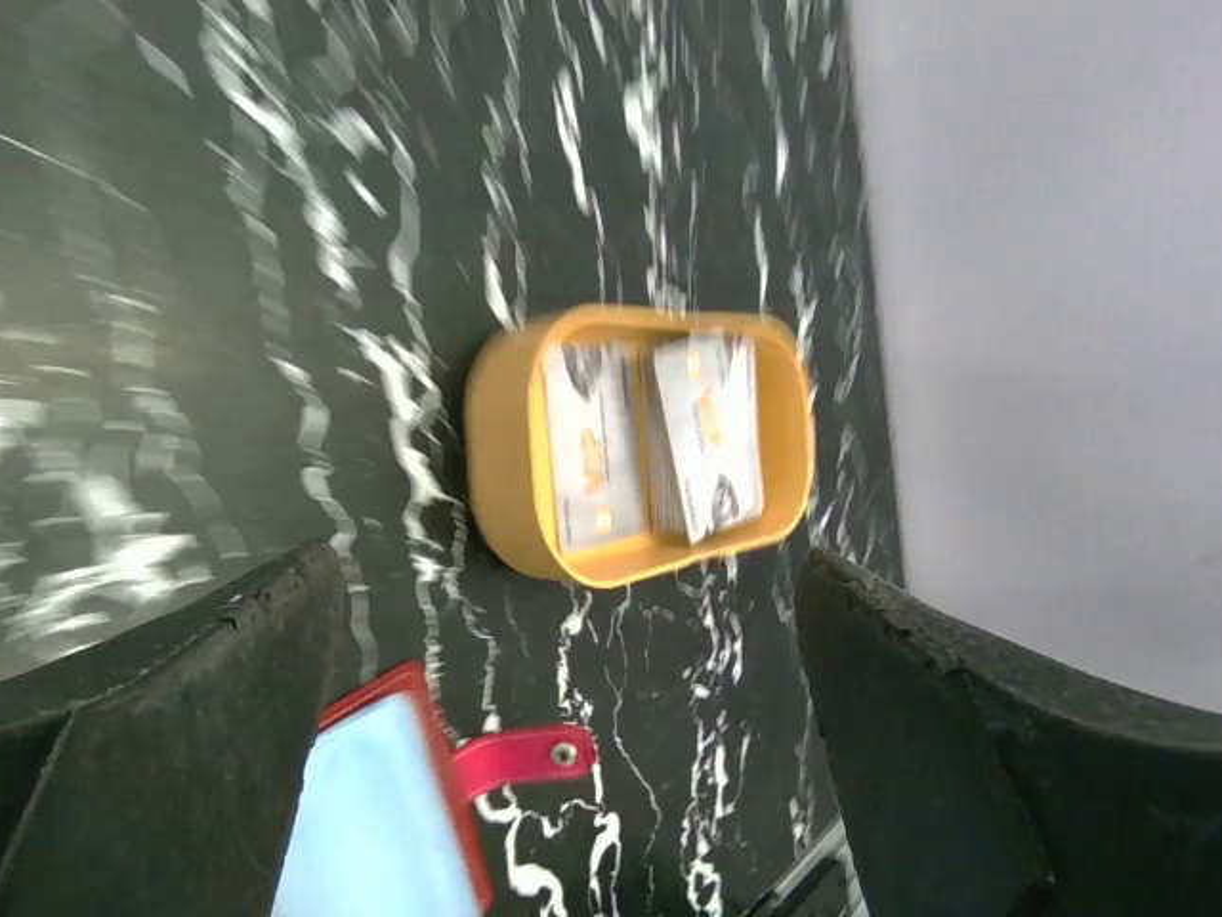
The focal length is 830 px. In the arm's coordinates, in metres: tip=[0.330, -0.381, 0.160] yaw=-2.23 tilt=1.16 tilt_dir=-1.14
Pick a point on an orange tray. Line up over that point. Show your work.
Orange tray: at (506, 419)
Spot straight below the gripper: (215, 548)
Offset right in the image ≈ 0.088 m
Offset up in the image ≈ 0.045 m
Image right, in the arm's axes = (cos(yaw), sin(yaw)) = (cos(-2.23), sin(-2.23)) = (-0.612, -0.790)
Image up, in the arm's axes = (-sin(yaw), cos(yaw)) = (0.790, -0.612)
Move = offset right × image right + offset up × image up = 0.088 × (-0.612, -0.790) + 0.045 × (0.790, -0.612) = (-0.018, -0.097) m
Target = tip + move = (0.330, -0.381) + (-0.018, -0.097) = (0.312, -0.478) m
Length of the move = √((-0.018)² + (-0.097)²) = 0.099 m
Lined up before the move (within 0.02 m)? 0.099 ≥ 0.02, so no
